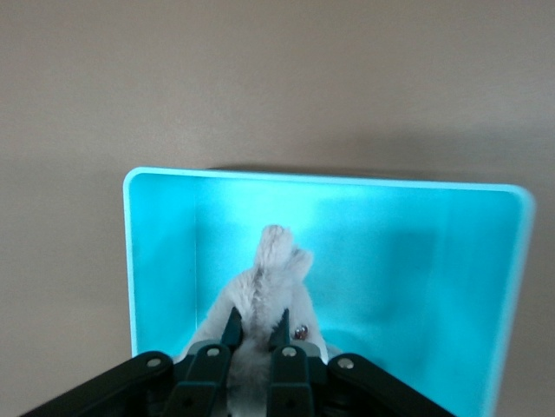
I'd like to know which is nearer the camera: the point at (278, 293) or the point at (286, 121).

Going with the point at (278, 293).

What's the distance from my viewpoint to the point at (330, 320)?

Close to 12.6 in.

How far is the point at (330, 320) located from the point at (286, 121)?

My estimate is 7.4 in.

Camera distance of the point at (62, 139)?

12.2 in.

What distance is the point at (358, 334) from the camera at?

Approximately 12.6 in.

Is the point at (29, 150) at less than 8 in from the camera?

No.

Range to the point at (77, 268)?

13.2 in, roughly.

